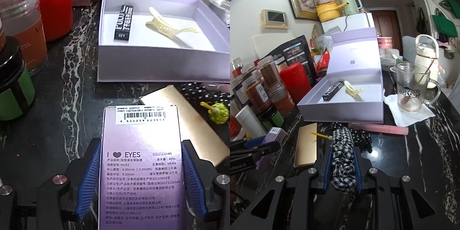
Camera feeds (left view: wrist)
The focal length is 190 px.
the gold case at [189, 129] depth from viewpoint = 7 inches
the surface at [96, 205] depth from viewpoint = 6 inches
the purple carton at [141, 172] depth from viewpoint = 4 inches
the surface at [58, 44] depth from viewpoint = 12 inches
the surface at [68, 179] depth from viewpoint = 3 inches
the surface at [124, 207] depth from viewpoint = 4 inches
